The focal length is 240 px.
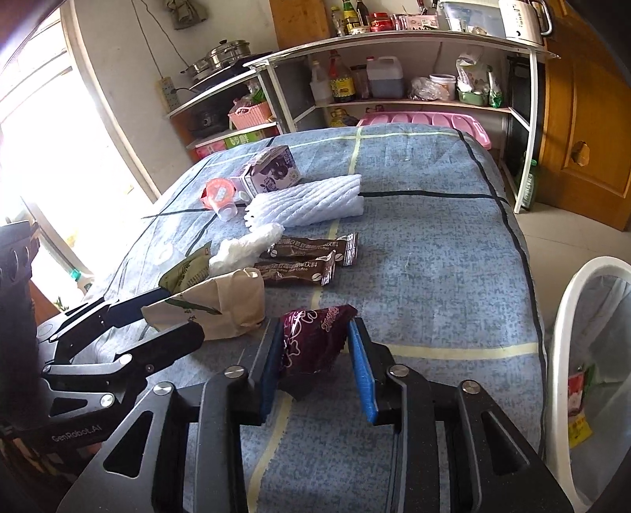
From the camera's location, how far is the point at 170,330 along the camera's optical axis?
0.111 meters

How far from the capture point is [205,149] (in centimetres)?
122.8

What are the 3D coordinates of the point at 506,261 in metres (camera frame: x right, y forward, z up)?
(0.144, 0.139, 0.003)

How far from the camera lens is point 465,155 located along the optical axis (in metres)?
0.244

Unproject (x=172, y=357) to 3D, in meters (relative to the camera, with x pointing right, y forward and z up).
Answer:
(-0.076, 0.108, -0.049)

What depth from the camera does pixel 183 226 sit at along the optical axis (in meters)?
0.306

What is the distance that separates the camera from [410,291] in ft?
0.500

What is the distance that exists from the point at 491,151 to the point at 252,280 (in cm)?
142.3

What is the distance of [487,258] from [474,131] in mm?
877

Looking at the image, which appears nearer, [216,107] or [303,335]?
[303,335]

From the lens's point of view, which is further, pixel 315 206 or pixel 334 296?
pixel 315 206

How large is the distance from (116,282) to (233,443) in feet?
1.183

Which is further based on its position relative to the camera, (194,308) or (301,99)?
(301,99)

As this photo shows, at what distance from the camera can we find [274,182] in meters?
0.261

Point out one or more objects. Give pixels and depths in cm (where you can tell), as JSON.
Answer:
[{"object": "desk", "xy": [426, 268], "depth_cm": 15.9}, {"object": "trash bin", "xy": [568, 316]}]

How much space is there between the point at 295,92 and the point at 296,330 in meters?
1.178

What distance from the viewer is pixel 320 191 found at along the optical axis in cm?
20.4

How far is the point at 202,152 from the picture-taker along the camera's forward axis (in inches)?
49.32
